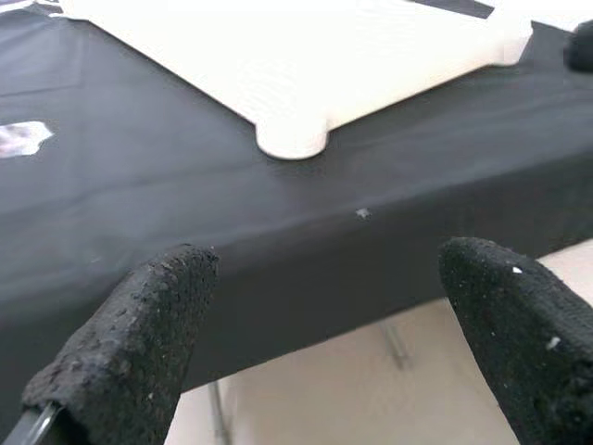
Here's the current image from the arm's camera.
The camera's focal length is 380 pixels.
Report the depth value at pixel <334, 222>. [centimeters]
21.9 centimeters

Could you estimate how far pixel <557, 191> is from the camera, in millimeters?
265 millimeters

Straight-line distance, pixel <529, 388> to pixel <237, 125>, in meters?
0.257 meters

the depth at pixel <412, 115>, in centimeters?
29.8 centimeters

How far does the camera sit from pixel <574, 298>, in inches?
2.6 inches

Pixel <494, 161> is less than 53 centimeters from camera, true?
yes

